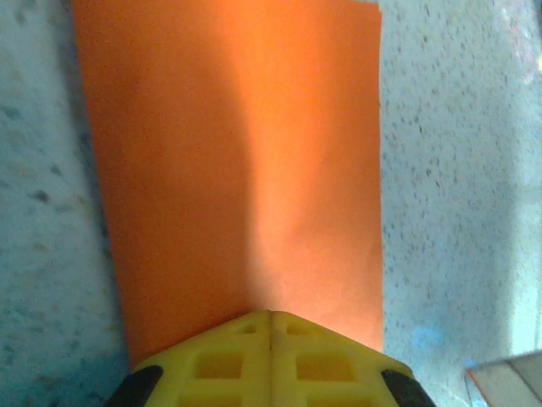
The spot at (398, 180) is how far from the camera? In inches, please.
5.4 inches

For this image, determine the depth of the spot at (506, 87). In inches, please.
8.5 inches

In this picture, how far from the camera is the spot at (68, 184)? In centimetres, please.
6.0 centimetres

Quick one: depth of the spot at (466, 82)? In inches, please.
6.7 inches

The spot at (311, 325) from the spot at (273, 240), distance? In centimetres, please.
2.4 centimetres

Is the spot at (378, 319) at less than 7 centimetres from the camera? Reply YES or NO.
NO

